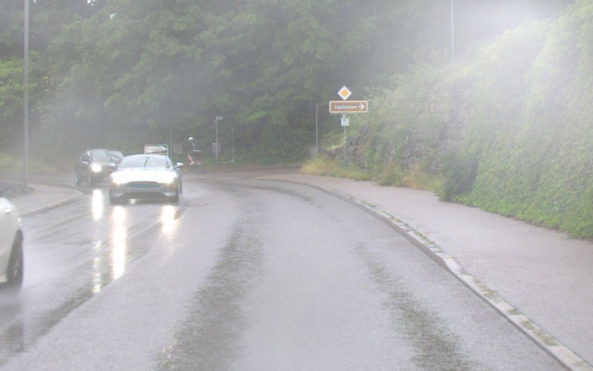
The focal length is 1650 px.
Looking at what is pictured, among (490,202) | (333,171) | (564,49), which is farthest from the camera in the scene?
(333,171)

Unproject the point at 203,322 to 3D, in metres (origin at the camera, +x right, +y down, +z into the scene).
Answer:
(-0.78, 1.14, 13.93)

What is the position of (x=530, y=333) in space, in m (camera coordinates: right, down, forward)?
(1.87, 1.17, 13.14)

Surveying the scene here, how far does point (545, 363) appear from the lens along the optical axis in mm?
11333

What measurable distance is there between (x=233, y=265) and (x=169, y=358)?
27.6 ft

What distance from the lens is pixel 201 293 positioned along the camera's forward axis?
16.9 meters

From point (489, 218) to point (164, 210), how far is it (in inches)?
689

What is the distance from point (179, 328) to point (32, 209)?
354cm

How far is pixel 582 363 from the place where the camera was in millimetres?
11109

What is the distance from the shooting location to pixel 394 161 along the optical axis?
58.3m

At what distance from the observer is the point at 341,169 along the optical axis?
221ft

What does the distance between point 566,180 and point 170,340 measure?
15012 millimetres

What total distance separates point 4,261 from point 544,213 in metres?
13.6

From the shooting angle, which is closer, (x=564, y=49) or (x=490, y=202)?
(x=564, y=49)

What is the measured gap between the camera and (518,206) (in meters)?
29.3

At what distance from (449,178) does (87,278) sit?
2665 cm

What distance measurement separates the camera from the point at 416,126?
53135 millimetres

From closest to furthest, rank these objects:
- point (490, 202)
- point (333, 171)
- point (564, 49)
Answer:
point (564, 49)
point (490, 202)
point (333, 171)

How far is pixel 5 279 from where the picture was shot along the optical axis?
1521 centimetres

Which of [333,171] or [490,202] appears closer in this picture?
[490,202]

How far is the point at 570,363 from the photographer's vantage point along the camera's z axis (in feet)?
37.3

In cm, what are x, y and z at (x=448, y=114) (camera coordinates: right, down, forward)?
(418, -192, 4525)

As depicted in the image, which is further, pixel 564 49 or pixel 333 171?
pixel 333 171
